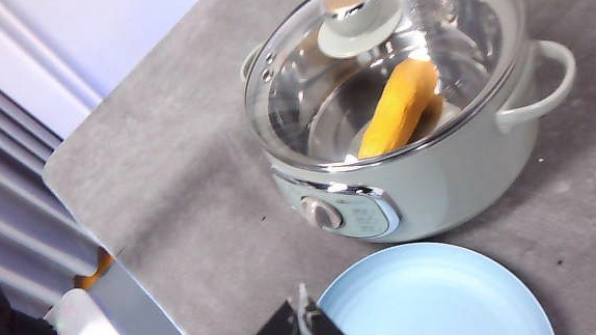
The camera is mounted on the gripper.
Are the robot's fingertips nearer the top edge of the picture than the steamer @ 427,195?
No.

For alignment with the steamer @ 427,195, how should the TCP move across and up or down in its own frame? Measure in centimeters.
Right by 9.9 centimeters, down by 4.1 centimeters.

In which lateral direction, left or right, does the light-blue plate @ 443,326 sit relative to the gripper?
Right.

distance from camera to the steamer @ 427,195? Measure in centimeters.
About 36.3 centimeters.

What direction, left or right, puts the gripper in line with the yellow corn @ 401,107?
Right.

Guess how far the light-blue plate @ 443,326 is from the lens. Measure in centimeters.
About 38.6 centimeters.

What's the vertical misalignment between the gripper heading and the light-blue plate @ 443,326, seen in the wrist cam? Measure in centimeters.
Down by 14.8 centimeters.

